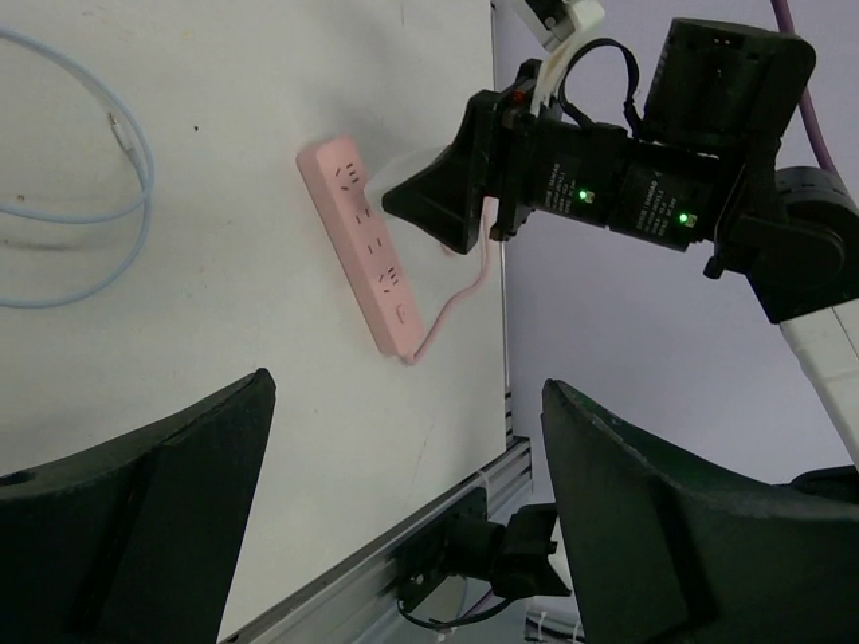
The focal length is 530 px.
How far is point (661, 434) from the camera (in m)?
0.76
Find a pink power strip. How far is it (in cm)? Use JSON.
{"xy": [332, 168], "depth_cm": 41.2}
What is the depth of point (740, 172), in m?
0.28
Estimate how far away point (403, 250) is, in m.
0.55
